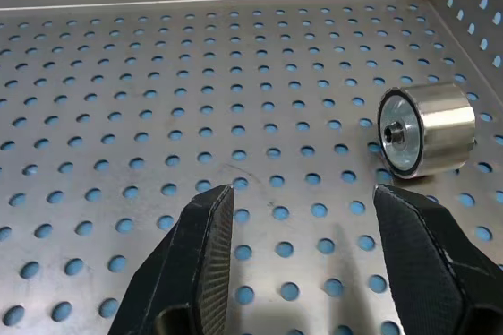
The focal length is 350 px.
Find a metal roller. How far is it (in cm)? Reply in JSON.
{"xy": [426, 122], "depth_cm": 12.4}
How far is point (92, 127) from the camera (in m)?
0.17
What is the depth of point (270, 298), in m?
0.12
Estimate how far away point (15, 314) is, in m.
0.12
